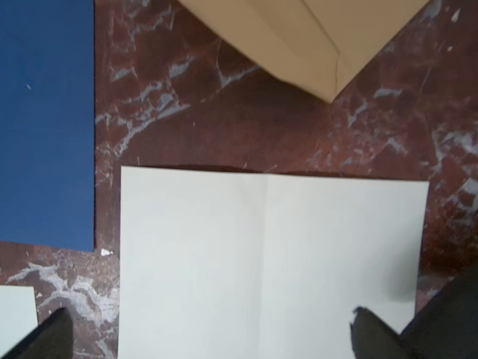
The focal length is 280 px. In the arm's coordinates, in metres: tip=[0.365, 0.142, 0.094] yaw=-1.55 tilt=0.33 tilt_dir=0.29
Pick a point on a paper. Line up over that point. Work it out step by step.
Paper: at (253, 259)
Going straight down, the gripper lands at: (224, 226)
Error right in the picture: about 0.019 m
Error up in the picture: about -0.019 m
Picture right, in the arm's axes = (cos(yaw), sin(yaw)) = (cos(-1.55), sin(-1.55)) = (0.021, -1.000)
Picture up, in the arm's axes = (-sin(yaw), cos(yaw)) = (1.000, 0.021)
Move = error right * picture right + error up * picture up = 0.019 * (0.021, -1.000) + (-0.019) * (1.000, 0.021) = (-0.019, -0.019) m
New position = tip + move = (0.365, 0.142) + (-0.019, -0.019) = (0.346, 0.123) m
Length of the move = sqrt((-0.019)^2 + (-0.019)^2) = 0.027 m
Lined up to begin with (within 0.02 m)? 0.027 >= 0.02, so no
